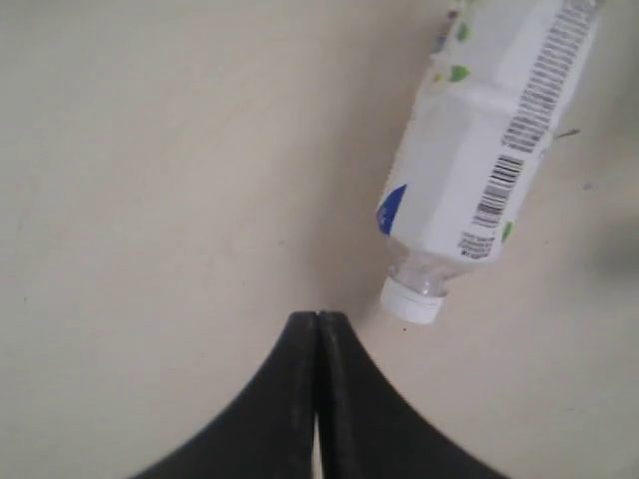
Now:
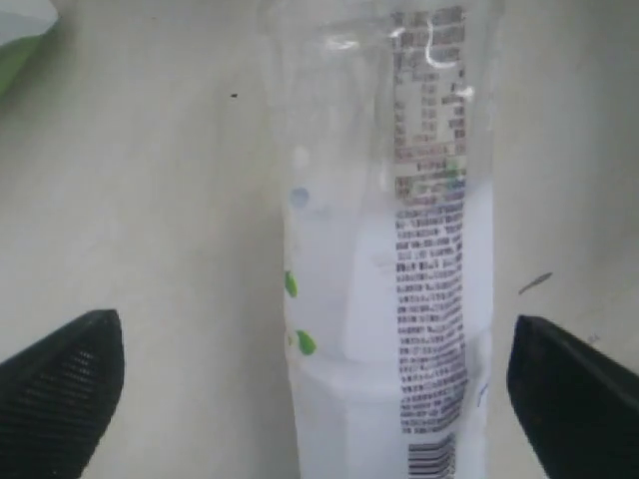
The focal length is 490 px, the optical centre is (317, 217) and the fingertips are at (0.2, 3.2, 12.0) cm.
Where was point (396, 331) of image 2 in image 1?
[531, 71]
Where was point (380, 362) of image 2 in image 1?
[512, 89]
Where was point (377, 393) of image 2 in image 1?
[501, 109]
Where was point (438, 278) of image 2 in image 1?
[568, 47]
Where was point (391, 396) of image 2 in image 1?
[509, 113]
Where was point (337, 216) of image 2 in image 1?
out of view
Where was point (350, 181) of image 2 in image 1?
out of view
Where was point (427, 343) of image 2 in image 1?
[545, 86]
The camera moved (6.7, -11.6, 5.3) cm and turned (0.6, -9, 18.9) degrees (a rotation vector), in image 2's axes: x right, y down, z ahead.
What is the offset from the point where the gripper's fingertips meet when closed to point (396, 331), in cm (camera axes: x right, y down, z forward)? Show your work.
Same point in image 1: (531, 71)
Lens distortion: small
With the camera's turn undone = (531, 71) rotated by (-0.6, 9, -18.9) degrees = (563, -14)
Shift in y = -14 - 331 = -345 px
Pixels from centre = -14 - 217 = -231 px
Depth = (focal length * move down - pixels from centre * move ahead) / shift = (490 * (-11.6) - (-231) * 5.3) / (-345) = (-5684 - (-1224.3)) / (-345) = -4459.7 / (-345) = 12.9 cm
Right of the camera = (x - centre x) * depth / focal length = (396 - 317) * 12.9 / 490 = 2.1 cm
Down from the camera = (y - centre y) * depth / focal length = (331 - 217) * 12.9 / 490 = 3.0 cm
Offset = (right, down, depth) - fingertips = (2.1, 3.0, 12.9) - (0.2, 3.2, 12.0) = (1.9, -0.2, 0.9) cm
Between the fingers? maybe
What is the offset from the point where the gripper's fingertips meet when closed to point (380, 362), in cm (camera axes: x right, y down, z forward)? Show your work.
Same point in image 1: (512, 89)
Lens distortion: small
With the camera's turn undone = (512, 89) rotated by (-0.6, 9, -18.9) degrees = (549, 12)
Shift in y = 12 - 362 = -350 px
Pixels from centre = 12 - 217 = -205 px
Depth = (focal length * move down - pixels from centre * move ahead) / shift = (490 * (-11.6) - (-205) * 5.3) / (-350) = (-5684 - (-1086.5)) / (-350) = -4597.5 / (-350) = 13.1 cm
Right of the camera = (x - centre x) * depth / focal length = (380 - 317) * 13.1 / 490 = 1.7 cm
Down from the camera = (y - centre y) * depth / focal length = (362 - 217) * 13.1 / 490 = 3.9 cm
Offset = (right, down, depth) - fingertips = (1.7, 3.9, 13.1) - (0.2, 3.2, 12.0) = (1.5, 0.7, 1.1) cm
Between the fingers? maybe
